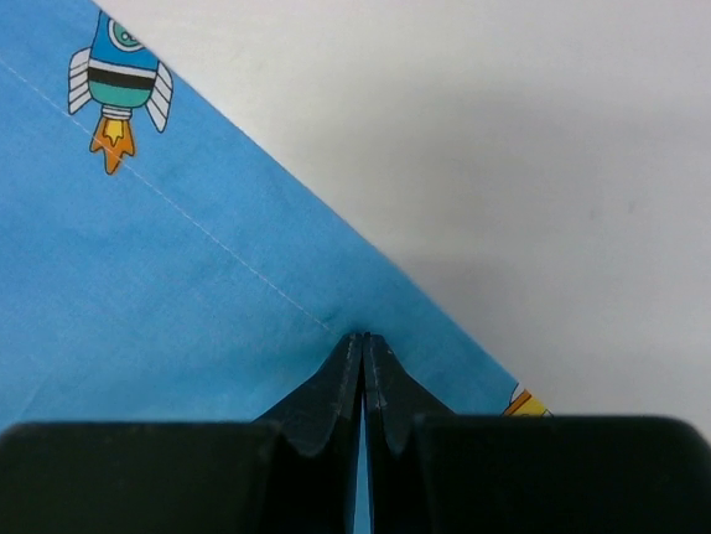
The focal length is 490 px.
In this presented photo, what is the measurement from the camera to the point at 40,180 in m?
0.135

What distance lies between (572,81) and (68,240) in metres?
0.154

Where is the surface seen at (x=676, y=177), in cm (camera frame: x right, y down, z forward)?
(10.1, -2.8, 15.1)

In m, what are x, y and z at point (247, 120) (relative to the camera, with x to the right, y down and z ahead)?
(-0.031, -0.041, 0.138)

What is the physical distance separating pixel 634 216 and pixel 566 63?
5.2cm

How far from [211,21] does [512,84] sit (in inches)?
3.44

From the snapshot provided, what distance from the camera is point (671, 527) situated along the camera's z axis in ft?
0.093

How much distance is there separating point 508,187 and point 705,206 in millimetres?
66

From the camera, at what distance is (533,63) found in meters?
0.143

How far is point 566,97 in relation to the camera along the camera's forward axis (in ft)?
0.476

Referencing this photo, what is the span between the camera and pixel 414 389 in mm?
95

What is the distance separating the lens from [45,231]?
13.7 cm

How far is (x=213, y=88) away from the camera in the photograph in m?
0.136

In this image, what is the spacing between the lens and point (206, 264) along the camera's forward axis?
142 mm

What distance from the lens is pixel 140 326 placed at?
142 mm

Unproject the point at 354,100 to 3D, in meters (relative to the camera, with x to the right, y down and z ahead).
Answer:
(0.000, -0.047, 0.140)
